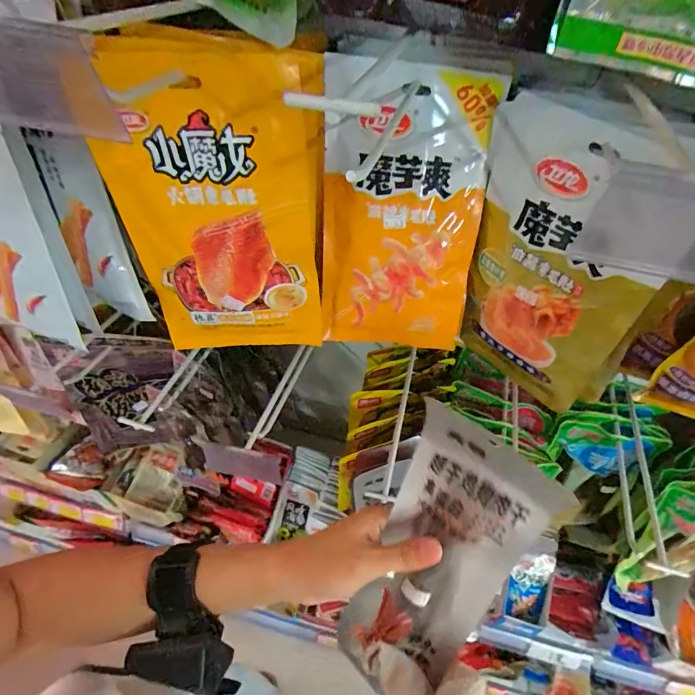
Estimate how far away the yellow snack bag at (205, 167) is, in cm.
37.6
